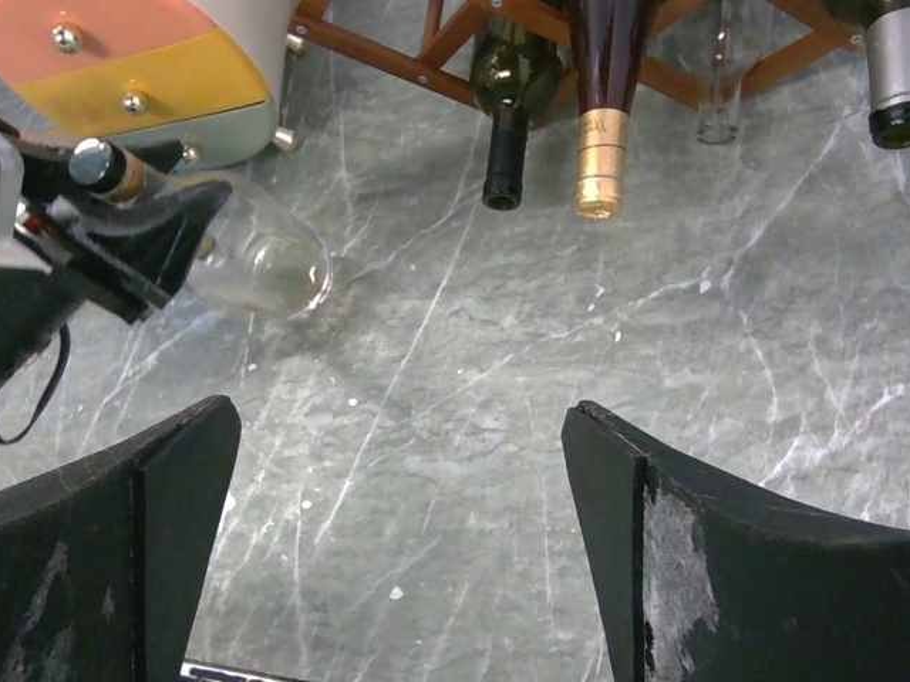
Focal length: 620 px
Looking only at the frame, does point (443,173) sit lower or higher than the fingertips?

Point (443,173) is higher in the frame.

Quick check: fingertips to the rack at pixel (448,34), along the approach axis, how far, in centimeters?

Approximately 39.6 cm.

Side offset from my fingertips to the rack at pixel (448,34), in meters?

0.023 m right or so.

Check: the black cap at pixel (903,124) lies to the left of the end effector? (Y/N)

N.

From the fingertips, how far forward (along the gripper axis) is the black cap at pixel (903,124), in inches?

The black cap at pixel (903,124): 8.0 in.

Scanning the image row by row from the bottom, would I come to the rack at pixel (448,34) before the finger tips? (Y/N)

N.

